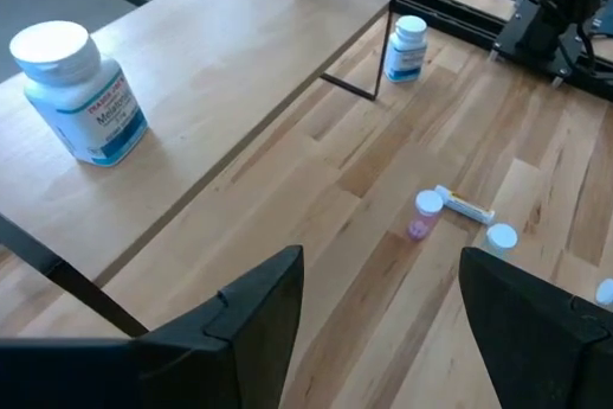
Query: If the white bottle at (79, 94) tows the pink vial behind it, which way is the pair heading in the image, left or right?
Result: left
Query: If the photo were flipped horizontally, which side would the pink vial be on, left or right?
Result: left
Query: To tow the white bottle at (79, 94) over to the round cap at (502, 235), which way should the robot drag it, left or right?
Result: right
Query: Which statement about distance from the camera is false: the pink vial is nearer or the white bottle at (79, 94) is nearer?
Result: the pink vial is nearer
